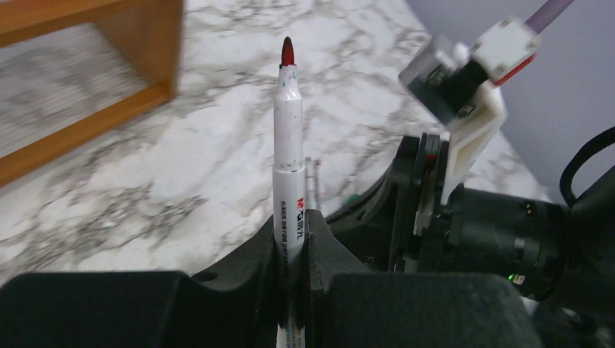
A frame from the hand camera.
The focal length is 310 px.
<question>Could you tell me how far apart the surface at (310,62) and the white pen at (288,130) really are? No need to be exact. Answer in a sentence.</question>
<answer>The distance from the surface at (310,62) to the white pen at (288,130) is 41 centimeters.</answer>
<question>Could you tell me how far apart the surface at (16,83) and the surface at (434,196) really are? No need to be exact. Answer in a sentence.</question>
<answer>The distance from the surface at (16,83) to the surface at (434,196) is 39 centimeters.</answer>
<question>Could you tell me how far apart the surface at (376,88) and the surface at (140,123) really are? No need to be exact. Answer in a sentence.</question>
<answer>The distance from the surface at (376,88) to the surface at (140,123) is 35 centimeters.</answer>
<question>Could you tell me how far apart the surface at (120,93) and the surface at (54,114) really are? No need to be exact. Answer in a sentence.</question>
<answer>The distance from the surface at (120,93) to the surface at (54,114) is 6 centimeters.</answer>
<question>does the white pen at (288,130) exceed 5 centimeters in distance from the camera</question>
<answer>Yes</answer>
